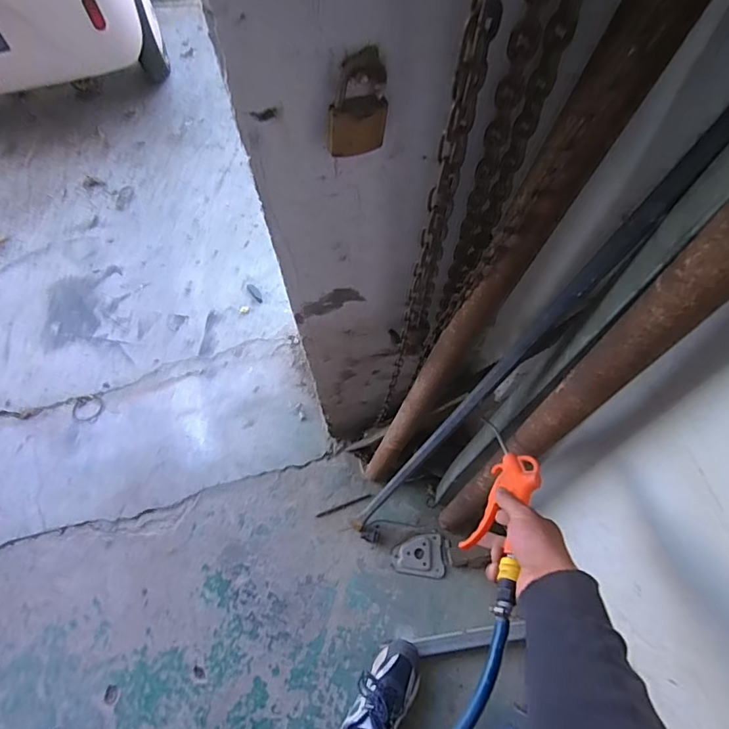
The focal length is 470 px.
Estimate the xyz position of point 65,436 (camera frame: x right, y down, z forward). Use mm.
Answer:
(-810, 195, 1271)

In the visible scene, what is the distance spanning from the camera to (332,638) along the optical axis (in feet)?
3.533

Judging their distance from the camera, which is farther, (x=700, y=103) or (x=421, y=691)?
(x=421, y=691)

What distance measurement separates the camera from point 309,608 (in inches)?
43.27

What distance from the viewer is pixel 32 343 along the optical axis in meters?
1.417

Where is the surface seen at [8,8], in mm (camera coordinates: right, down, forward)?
(-1058, -1058, 1397)

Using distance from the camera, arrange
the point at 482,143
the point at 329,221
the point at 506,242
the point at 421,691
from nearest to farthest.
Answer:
the point at 482,143 < the point at 506,242 < the point at 329,221 < the point at 421,691

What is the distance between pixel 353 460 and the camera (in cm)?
120.6

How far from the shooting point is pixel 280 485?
1202 millimetres

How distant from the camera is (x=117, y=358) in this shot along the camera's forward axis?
1386 millimetres

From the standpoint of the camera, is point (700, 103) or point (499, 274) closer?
point (700, 103)

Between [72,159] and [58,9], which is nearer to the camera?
[58,9]

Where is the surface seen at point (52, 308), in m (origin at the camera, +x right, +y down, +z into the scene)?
(-0.973, -0.175, 1.463)

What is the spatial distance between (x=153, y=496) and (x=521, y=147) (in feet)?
3.814

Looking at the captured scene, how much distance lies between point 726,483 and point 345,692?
0.920 metres

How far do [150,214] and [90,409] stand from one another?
739mm

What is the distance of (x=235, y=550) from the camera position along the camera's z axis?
114.6cm

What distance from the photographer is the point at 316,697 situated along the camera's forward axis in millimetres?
1032

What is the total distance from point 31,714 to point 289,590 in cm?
59.9

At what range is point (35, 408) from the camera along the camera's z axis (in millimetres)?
1320

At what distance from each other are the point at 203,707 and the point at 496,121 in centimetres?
123.7

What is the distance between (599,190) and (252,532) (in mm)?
1037

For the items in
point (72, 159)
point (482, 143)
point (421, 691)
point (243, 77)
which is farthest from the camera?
point (72, 159)
